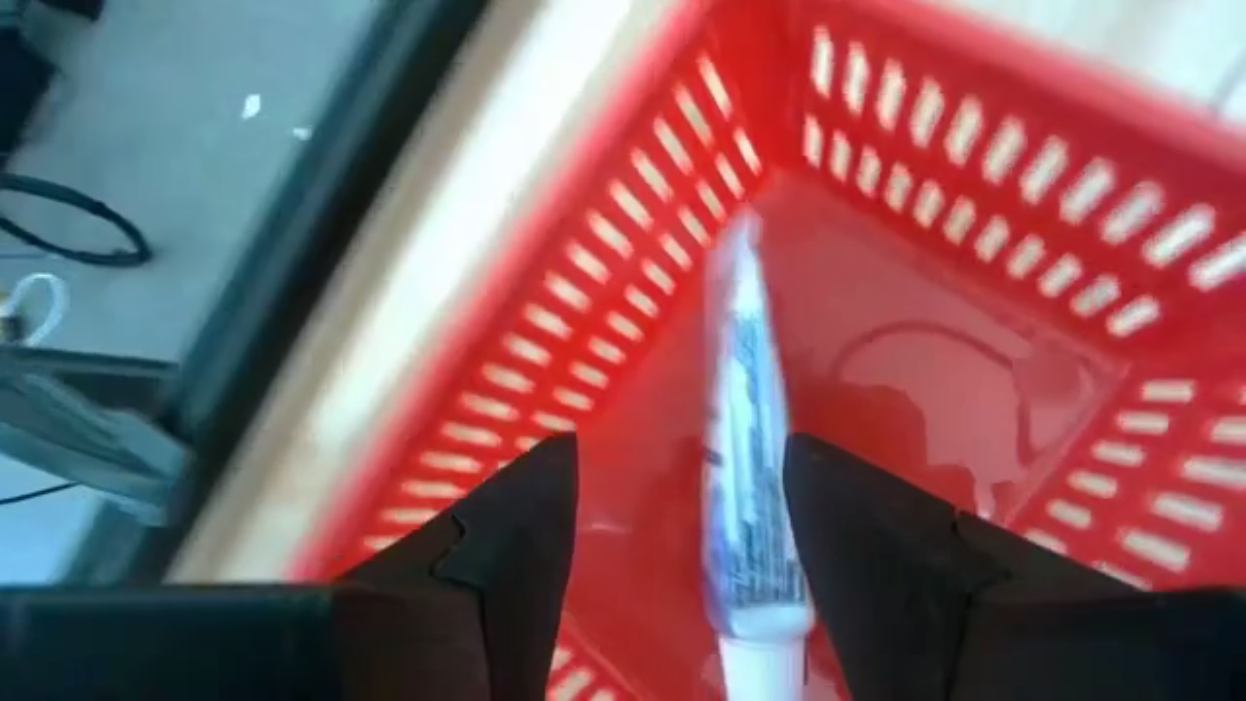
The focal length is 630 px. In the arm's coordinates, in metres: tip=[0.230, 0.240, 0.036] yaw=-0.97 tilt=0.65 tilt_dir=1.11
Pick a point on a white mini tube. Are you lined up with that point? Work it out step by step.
White mini tube: at (760, 604)
Going straight down, the gripper lands at: (707, 468)
Gap right in the image ≈ 0.008 m
Gap up in the image ≈ -0.025 m
Image right, in the arm's axes = (cos(yaw), sin(yaw)) = (cos(-0.97), sin(-0.97)) = (0.565, -0.825)
Image up, in the arm's axes = (-sin(yaw), cos(yaw)) = (0.825, 0.565)
Move = gap right × image right + gap up × image up = 0.008 × (0.565, -0.825) + (-0.025) × (0.825, 0.565) = (-0.016, -0.021) m
New position = tip + move = (0.230, 0.240) + (-0.016, -0.021) = (0.214, 0.219) m
Length of the move = √((-0.016)² + (-0.021)²) = 0.026 m
Lined up (within 0.02 m)? 0.026 ≥ 0.02, so no
